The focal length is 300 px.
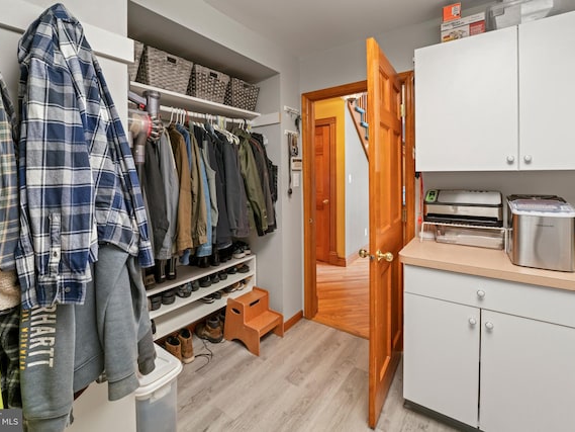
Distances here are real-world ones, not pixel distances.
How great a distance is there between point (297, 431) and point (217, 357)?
85cm

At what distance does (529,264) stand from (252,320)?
1.81 metres

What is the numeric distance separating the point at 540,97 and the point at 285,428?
2.10 meters

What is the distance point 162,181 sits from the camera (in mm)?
1599

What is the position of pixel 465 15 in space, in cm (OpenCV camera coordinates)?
(111, -126, 191)

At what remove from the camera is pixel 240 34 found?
6.58 feet

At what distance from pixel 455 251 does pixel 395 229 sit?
1.21 feet

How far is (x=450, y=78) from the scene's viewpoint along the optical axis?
5.51ft

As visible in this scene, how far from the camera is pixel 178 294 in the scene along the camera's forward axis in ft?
6.75

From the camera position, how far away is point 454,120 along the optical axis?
66.4 inches

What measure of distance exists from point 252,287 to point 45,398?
6.48ft

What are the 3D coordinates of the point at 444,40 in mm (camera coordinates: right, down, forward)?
(896, -1003, 1739)

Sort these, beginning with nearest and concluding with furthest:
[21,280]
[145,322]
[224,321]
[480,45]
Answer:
1. [21,280]
2. [145,322]
3. [480,45]
4. [224,321]

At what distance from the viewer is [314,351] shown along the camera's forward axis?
7.45ft

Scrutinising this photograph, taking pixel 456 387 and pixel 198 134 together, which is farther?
pixel 198 134

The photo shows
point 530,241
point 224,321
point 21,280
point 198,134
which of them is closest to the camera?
point 21,280

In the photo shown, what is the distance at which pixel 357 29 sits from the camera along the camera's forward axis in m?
2.15

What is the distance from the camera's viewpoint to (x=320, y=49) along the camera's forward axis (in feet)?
8.05

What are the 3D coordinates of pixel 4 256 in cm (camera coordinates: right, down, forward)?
(-66, 9, 67)

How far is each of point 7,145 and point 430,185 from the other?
2.19 metres

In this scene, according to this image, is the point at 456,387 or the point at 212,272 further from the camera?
the point at 212,272

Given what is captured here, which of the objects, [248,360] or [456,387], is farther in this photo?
[248,360]

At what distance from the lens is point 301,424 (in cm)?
159
